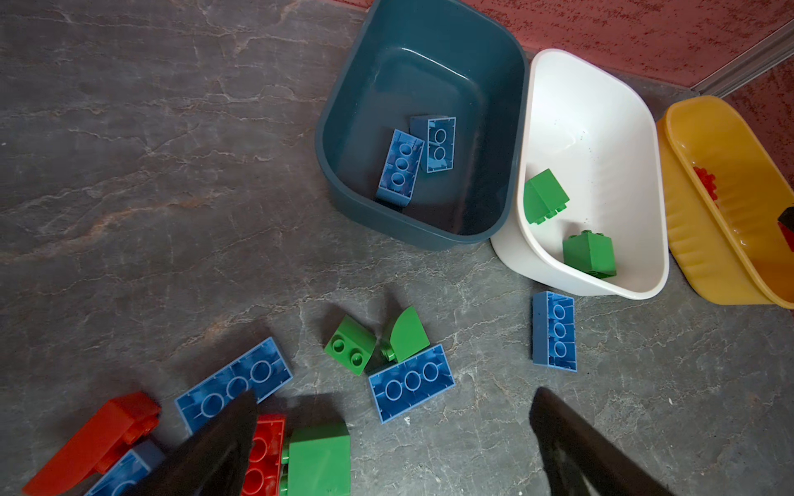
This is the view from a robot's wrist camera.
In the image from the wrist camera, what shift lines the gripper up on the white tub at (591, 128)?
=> 10.4 inches right, 2.1 inches up
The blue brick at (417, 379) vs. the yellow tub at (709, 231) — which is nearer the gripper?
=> The blue brick
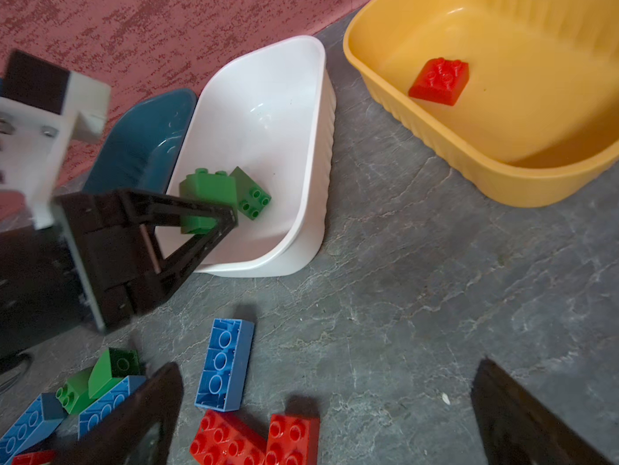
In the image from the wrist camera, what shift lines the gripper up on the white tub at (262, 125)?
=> 2.9 inches left, 0.2 inches up
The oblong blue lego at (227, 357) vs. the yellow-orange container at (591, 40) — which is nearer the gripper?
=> The oblong blue lego
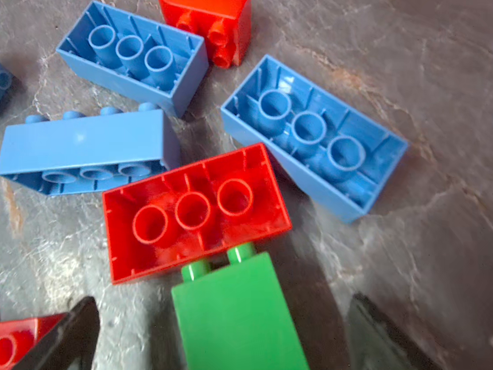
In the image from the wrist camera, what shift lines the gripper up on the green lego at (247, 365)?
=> 0.4 inches right, 0.0 inches down
